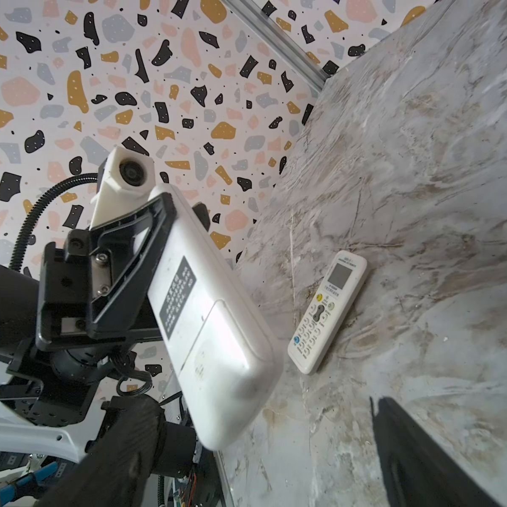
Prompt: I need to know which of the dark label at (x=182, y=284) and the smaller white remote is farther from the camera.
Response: the smaller white remote

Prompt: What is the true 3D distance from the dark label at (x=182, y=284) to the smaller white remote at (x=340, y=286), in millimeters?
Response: 211 mm

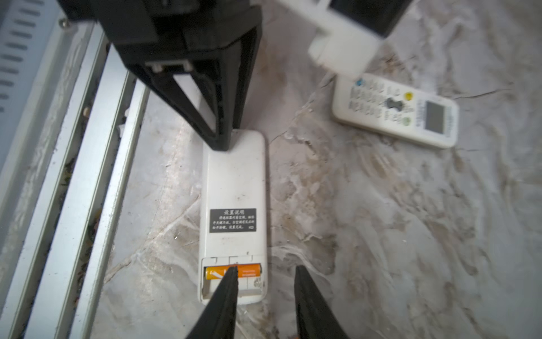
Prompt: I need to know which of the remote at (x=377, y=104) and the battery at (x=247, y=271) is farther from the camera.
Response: the remote

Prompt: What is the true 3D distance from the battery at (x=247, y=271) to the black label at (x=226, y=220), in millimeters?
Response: 40 mm

